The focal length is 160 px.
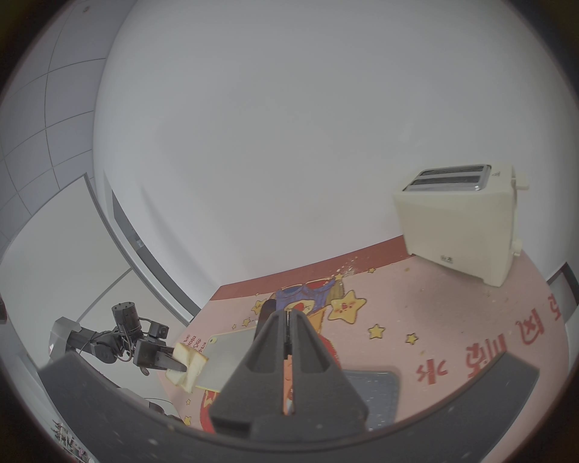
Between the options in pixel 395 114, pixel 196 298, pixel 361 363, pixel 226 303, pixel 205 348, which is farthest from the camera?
pixel 196 298

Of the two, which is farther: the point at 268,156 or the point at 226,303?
the point at 226,303

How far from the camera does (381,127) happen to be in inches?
10.92

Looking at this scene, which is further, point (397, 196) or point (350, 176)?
point (350, 176)

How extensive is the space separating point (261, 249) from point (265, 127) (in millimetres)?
416

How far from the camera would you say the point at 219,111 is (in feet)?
1.212

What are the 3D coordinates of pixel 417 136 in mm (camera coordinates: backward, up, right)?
(-253, 214, 286)

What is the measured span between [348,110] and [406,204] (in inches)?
9.49

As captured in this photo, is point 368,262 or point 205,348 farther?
point 205,348

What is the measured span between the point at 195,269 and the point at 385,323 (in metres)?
1.048

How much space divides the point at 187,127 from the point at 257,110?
0.290m

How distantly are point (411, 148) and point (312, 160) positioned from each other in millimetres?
242

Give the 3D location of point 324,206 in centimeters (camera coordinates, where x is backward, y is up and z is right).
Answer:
(-42.4, 7.0, 9.6)

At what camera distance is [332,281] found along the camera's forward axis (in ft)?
1.345

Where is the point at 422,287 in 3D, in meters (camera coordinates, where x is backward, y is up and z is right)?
(-0.232, -0.106, 0.253)

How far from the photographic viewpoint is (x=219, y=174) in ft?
1.598

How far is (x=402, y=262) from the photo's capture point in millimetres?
313

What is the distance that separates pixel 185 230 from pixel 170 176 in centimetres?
29.0

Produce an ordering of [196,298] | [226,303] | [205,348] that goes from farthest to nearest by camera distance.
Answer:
[196,298], [226,303], [205,348]

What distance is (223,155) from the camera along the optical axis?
444mm

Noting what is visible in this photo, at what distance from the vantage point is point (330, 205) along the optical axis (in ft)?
1.368

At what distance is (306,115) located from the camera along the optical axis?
31.8 centimetres

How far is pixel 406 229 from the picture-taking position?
286 millimetres
